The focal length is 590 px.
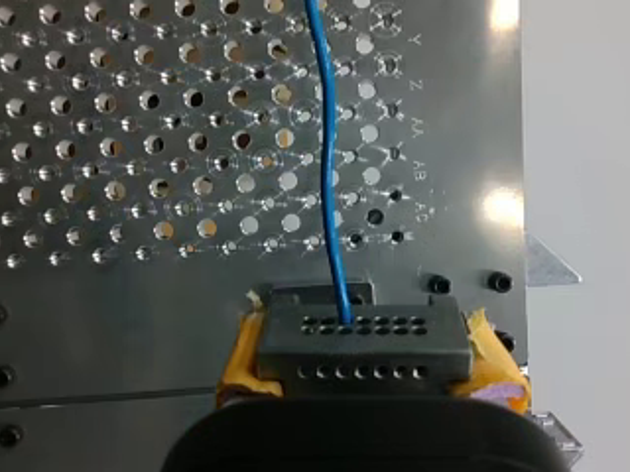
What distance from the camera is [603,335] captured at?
1.015 ft

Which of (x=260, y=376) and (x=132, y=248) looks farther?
(x=132, y=248)

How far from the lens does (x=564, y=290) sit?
304 mm

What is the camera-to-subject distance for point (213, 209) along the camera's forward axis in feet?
0.930

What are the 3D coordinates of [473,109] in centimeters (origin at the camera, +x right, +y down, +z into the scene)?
(7.5, -6.0, 27.7)

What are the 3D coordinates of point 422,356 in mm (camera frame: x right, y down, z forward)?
(20, 23, 110)

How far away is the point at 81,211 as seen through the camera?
285 millimetres

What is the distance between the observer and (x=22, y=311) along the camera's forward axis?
0.953 feet

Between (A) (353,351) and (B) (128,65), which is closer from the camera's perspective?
(A) (353,351)

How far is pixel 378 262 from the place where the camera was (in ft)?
0.932

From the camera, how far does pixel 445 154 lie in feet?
0.915

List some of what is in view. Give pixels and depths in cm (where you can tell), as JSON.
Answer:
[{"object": "grey connector", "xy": [363, 341], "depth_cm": 11.4}, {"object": "blue cable", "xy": [327, 166]}]

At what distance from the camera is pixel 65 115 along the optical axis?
0.923 ft

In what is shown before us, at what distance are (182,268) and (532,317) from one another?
0.594ft

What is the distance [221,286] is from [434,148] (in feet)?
0.396

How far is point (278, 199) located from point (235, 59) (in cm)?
6.6

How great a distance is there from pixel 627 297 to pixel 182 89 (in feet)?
0.817
